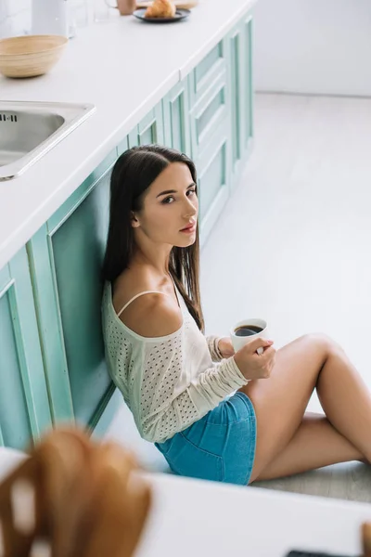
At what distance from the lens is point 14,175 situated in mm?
1431

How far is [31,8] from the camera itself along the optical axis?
239 cm

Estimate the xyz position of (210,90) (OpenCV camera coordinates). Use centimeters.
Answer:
(9, -70, 279)

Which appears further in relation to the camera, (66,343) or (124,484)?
(66,343)

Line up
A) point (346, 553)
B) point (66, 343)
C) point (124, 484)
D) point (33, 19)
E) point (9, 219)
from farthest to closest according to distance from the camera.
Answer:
point (33, 19) > point (66, 343) > point (9, 219) > point (346, 553) > point (124, 484)

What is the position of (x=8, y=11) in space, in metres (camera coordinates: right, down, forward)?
(-0.56, -0.85, 2.40)

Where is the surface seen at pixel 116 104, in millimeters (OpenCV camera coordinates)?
(-170, -428, 1854)

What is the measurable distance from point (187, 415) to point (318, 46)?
13.1 ft

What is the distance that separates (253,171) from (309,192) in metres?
0.39

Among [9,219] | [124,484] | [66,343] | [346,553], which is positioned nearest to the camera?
[124,484]

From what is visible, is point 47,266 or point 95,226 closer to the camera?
point 47,266

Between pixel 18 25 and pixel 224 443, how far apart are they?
1.59 meters

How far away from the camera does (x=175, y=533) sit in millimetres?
585

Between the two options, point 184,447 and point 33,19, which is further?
point 33,19

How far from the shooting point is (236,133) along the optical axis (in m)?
3.46

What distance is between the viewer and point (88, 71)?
2191 millimetres

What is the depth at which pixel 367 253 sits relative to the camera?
2953 millimetres

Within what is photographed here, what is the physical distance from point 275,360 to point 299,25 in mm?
3714

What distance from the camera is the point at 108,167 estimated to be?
175 centimetres

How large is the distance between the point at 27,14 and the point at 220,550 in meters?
2.33

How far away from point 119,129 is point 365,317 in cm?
120

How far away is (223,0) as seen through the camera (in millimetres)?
3244

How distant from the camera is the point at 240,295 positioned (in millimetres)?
2686
